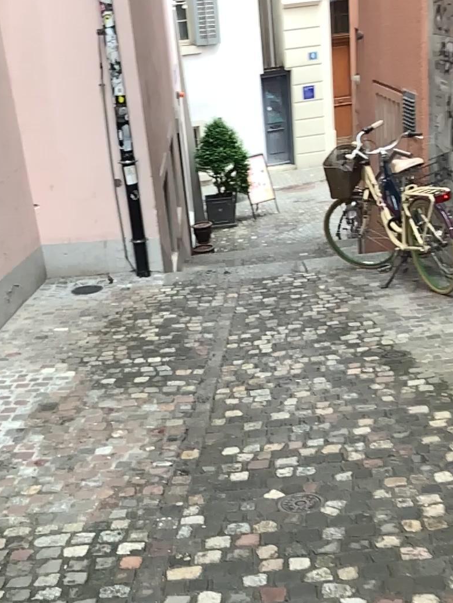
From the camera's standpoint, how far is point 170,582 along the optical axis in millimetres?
3110

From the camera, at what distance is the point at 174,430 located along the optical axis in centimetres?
456

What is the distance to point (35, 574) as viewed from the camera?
3258mm

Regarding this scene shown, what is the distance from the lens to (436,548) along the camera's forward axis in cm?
314

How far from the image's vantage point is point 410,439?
4.11 metres

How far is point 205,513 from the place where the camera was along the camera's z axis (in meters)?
3.63

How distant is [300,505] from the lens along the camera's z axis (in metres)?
3.60

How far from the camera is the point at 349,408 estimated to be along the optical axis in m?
4.57
